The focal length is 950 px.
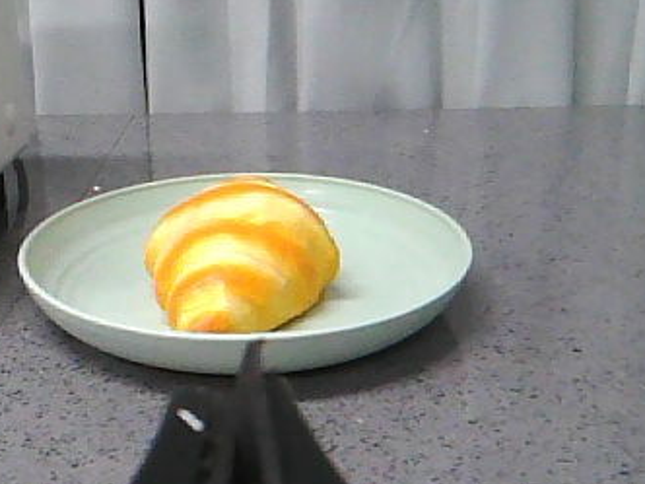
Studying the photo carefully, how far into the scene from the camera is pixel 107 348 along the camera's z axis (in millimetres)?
353

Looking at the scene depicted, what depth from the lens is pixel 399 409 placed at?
0.35 meters

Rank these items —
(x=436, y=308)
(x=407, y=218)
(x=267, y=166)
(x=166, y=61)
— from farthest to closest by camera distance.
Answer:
(x=166, y=61) > (x=267, y=166) > (x=407, y=218) > (x=436, y=308)

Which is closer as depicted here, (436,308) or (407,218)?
(436,308)

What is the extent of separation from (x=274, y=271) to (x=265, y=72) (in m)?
0.40

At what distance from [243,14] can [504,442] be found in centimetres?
49.3

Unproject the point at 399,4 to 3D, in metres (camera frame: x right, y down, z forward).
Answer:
(0.059, -0.184, 0.749)

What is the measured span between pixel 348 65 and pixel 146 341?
464 mm

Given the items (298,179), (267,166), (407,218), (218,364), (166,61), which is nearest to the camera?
(218,364)

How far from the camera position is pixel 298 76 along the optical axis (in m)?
0.77

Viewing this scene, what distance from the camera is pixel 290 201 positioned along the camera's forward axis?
403 mm

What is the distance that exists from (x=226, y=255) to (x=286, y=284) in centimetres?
2.7

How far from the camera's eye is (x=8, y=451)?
0.31 meters

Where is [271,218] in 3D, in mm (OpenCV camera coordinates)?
(-21, -10, 394)

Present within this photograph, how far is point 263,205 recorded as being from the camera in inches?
15.64

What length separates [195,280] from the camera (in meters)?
0.37

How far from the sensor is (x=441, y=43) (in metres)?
0.77

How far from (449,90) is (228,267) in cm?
45.4

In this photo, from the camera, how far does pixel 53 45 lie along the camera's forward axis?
741 mm

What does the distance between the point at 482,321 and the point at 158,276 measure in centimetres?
13.7

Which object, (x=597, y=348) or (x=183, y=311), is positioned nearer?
(x=183, y=311)

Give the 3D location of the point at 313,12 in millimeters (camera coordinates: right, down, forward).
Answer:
(-7, -178, 739)

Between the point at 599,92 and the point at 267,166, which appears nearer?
the point at 267,166
